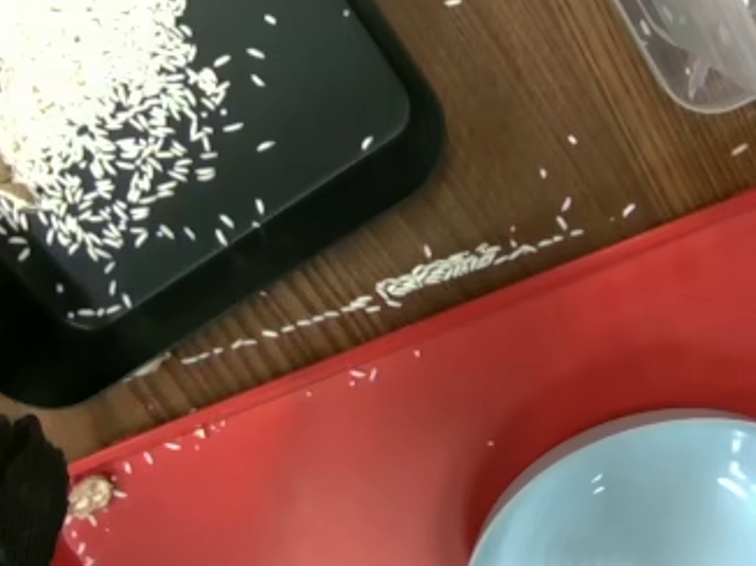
Q: Teleop question: on the wrist feed, do I drive up or down to aim at the light blue plate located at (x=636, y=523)?
A: down
Q: In which direction and by how much should the end effector translate sideways to align with the black tray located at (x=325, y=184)?
A: left by 0.036 metres
Q: Give the horizontal offset in the image from the fingertips to the light blue plate.
A: right by 0.096 metres
Q: Is the gripper going to be short of the black tray even after moving 0.08 metres in the direction it points? Answer yes or no.
A: yes
Q: how far in front of the tool tip is the light blue plate, along the approach
A: 0.166 metres
